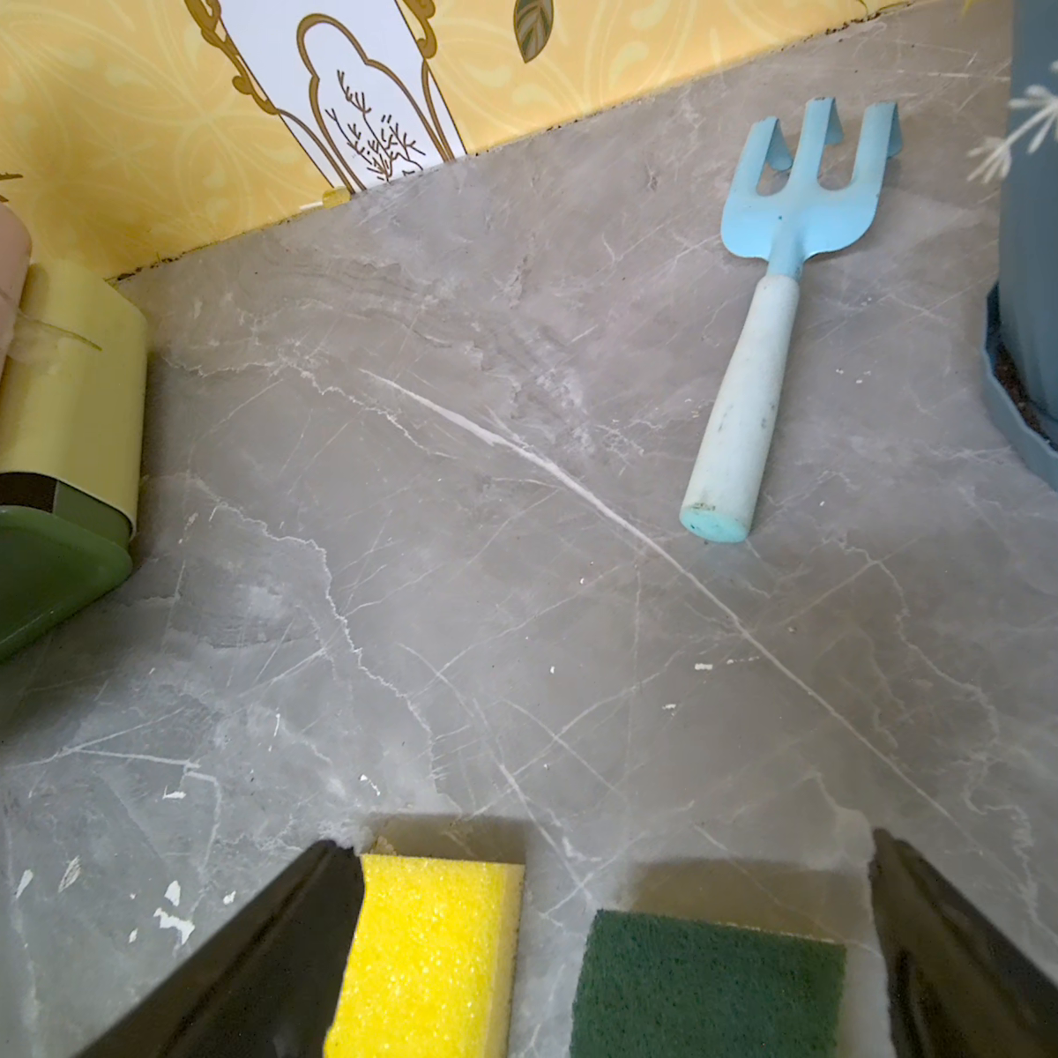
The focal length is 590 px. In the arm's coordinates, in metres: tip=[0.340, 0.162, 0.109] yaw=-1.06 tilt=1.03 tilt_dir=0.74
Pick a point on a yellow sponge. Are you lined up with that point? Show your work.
Yellow sponge: at (428, 982)
Where the gripper would land if it went straight down: (718, 888)
Gap right in the image ≈ -0.087 m
Gap up in the image ≈ -0.024 m
Image right, in the arm's axes = (cos(yaw), sin(yaw)) = (cos(-1.06), sin(-1.06)) = (0.489, -0.872)
Image up, in the arm's axes = (-sin(yaw), cos(yaw)) = (0.872, 0.489)
Move = gap right * image right + gap up * image up = -0.087 * (0.489, -0.872) + (-0.024) * (0.872, 0.489) = (-0.063, 0.064) m
New position = tip + move = (0.340, 0.162) + (-0.063, 0.064) = (0.277, 0.226) m
Length of the move = sqrt((-0.063)^2 + 0.064^2) = 0.090 m
Lined up (within 0.02 m)? 0.090 >= 0.02, so no
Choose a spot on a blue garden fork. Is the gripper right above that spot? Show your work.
Blue garden fork: at (803, 222)
Where the gripper would land if it went straight down: (718, 888)
Gap right in the image ≈ 0.063 m
Gap up in the image ≈ 0.225 m
Image right, in the arm's axes = (cos(yaw), sin(yaw)) = (cos(-1.06), sin(-1.06)) = (0.489, -0.872)
Image up, in the arm's axes = (-sin(yaw), cos(yaw)) = (0.872, 0.489)
Move = gap right * image right + gap up * image up = 0.063 * (0.489, -0.872) + 0.225 * (0.872, 0.489) = (0.227, 0.055) m
New position = tip + move = (0.340, 0.162) + (0.227, 0.055) = (0.567, 0.217) m
Length of the move = sqrt(0.227^2 + 0.055^2) = 0.234 m
Lined up (within 0.02 m)? 0.234 >= 0.02, so no
